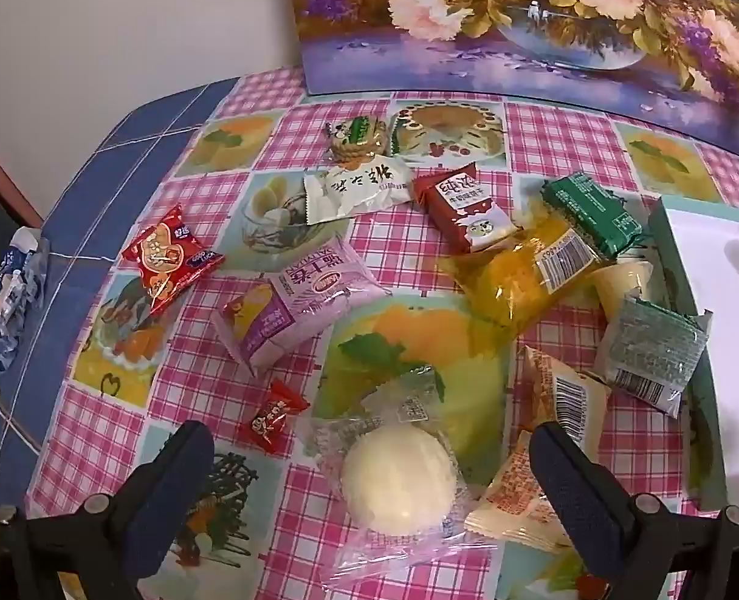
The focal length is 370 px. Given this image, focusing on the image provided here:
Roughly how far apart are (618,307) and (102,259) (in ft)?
1.515

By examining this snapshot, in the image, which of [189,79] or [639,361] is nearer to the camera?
[639,361]

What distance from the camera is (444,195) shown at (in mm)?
250

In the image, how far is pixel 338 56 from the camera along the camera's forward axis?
0.364m

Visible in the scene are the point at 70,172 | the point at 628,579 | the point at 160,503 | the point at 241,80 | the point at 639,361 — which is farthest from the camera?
the point at 70,172

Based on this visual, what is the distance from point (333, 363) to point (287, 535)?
10.9 cm

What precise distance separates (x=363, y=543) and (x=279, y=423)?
8.3cm

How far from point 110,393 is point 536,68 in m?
0.511

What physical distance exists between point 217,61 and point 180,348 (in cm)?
50.0

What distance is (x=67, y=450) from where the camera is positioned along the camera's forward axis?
0.222 m

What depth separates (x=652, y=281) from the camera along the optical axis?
215 millimetres

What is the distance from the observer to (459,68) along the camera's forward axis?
1.121 ft

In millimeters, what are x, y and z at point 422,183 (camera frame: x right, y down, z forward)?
(38, -84, 257)

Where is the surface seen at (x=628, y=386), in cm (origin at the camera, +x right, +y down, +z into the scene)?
(14.2, 4.6, 16.5)

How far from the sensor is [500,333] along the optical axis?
0.714ft

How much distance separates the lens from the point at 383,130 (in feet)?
1.007

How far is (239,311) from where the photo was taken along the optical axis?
22.0 centimetres

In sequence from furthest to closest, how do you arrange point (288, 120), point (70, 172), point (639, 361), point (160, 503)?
point (70, 172) → point (288, 120) → point (639, 361) → point (160, 503)

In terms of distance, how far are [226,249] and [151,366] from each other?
0.114 m

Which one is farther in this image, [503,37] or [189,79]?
[189,79]

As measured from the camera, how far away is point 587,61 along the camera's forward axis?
0.936ft

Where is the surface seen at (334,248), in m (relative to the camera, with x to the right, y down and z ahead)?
(-0.023, -0.033, 0.240)

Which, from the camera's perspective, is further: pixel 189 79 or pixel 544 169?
pixel 189 79
